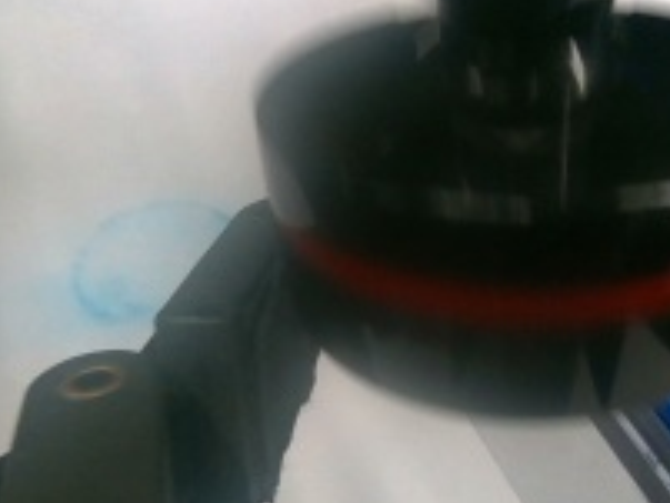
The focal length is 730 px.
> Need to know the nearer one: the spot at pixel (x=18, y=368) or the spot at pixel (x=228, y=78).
I'd say the spot at pixel (x=18, y=368).
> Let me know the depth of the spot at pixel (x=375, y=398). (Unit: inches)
Depth: 6.9in.
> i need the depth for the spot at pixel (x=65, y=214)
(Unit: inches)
Close to 8.5in.
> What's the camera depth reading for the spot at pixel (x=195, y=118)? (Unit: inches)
About 9.6in from the camera.
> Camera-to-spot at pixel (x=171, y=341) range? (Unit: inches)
2.8in.
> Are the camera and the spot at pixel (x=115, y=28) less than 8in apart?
No
